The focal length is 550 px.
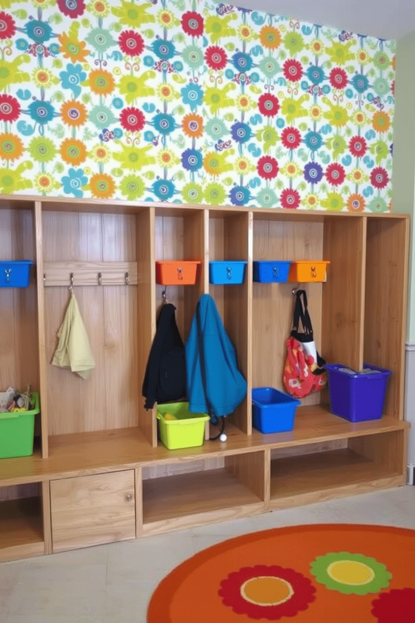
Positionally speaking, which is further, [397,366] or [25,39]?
[397,366]

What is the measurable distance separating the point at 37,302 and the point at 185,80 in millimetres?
1452

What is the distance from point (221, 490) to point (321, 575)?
32.3 inches

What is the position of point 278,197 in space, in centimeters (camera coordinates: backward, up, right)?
(-325, 68, 42)

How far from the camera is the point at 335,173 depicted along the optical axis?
337 cm

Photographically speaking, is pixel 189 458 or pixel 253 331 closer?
pixel 189 458

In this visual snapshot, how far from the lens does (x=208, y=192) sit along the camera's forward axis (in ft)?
10.1

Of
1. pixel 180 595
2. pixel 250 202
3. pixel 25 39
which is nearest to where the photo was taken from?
pixel 180 595

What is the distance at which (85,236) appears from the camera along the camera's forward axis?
9.51ft

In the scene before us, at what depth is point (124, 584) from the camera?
224cm

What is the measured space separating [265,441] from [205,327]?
67 cm

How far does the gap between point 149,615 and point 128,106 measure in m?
2.37

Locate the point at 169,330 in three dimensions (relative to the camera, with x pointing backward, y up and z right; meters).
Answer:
(-2.87, -0.10, -0.20)

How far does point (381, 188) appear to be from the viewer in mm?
3473

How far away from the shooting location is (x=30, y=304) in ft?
9.23

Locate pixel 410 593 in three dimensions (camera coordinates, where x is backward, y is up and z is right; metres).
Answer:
(-2.15, -1.11, 0.80)

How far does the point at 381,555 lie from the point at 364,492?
69 centimetres

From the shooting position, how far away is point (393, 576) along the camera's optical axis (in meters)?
2.27

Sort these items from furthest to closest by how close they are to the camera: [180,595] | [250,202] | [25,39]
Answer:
1. [250,202]
2. [25,39]
3. [180,595]

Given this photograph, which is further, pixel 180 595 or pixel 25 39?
pixel 25 39

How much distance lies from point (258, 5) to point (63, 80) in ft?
3.80

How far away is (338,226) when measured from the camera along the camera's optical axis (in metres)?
3.33

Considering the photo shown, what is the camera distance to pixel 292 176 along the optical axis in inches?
129
